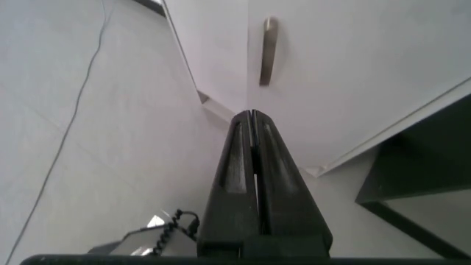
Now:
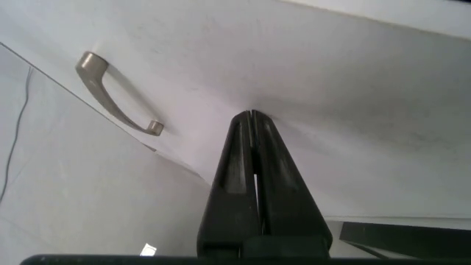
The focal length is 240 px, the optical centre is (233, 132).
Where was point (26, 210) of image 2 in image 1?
[89, 136]
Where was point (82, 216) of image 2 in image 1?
[134, 148]
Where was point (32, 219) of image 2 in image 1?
[93, 144]
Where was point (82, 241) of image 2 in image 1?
[132, 167]
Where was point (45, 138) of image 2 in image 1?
[111, 80]
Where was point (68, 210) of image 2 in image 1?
[123, 141]
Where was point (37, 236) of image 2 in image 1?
[95, 158]
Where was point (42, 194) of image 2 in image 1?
[103, 125]
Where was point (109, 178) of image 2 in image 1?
[160, 120]
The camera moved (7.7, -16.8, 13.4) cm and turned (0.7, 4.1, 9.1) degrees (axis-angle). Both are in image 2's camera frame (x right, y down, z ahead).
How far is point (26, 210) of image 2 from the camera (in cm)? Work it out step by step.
Same point in image 1: (89, 136)
Lens distortion: small
Without the rotation = (89, 136) rotated by (-0.7, -4.1, -9.1) degrees = (67, 164)
Parallax in y = 164 − 210 = -46 px
Pixels from centre = 164 − 132 = 32 px
Depth = (focal length × move down − pixels from centre × move ahead) / parallax = (240 × (-16.8) − 32 × 13.4) / (-46) = (-4032 − 428.8) / (-46) = -4460.8 / (-46) = 97.0 cm
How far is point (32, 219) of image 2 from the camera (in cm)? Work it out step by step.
Same point in image 1: (93, 144)
Lens distortion: small
Without the rotation = (93, 144) rotated by (-0.7, -4.1, -9.1) degrees = (73, 172)
Parallax in y = 172 − 219 = -47 px
Pixels from centre = 172 − 132 = 40 px
Depth = (focal length × move down − pixels from centre × move ahead) / parallax = (240 × (-16.8) − 40 × 13.4) / (-47) = (-4032 − 536) / (-47) = -4568 / (-47) = 97.2 cm
